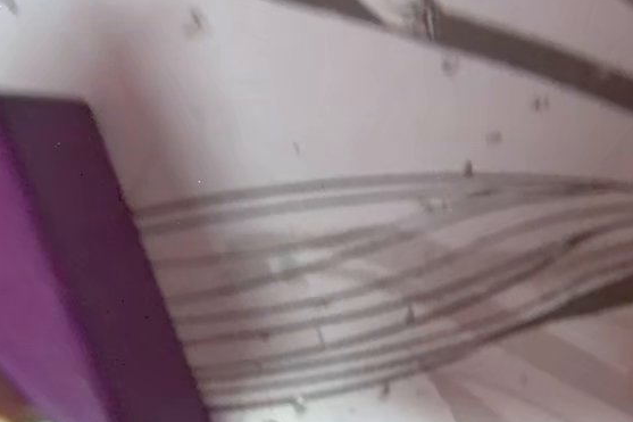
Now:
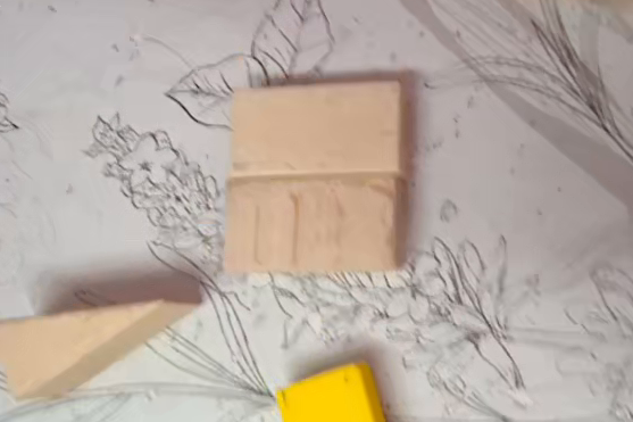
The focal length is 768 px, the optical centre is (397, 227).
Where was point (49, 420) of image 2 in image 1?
out of view
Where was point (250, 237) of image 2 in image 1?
out of view
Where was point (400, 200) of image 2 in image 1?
out of view
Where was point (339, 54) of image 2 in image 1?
out of view
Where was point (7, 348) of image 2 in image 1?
out of view
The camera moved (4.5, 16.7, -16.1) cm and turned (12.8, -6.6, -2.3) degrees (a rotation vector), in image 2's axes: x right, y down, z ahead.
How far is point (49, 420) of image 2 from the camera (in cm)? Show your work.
Match in image 1: out of view, so can't triangulate
Depth ≈ 27.9 cm
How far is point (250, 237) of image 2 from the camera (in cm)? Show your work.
Match in image 1: out of view, so can't triangulate
Depth ≈ 25.8 cm
